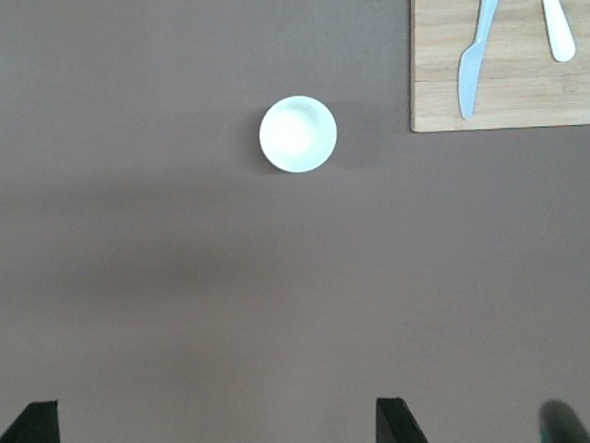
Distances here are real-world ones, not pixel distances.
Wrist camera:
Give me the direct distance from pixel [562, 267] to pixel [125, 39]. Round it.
58 cm.

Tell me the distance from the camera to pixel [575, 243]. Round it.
66 cm.

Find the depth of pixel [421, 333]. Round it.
68 cm.

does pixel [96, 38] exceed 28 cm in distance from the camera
Yes.

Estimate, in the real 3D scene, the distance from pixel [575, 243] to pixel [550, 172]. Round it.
9 cm.

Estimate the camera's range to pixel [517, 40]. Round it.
60 cm.

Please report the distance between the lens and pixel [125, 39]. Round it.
59 cm.

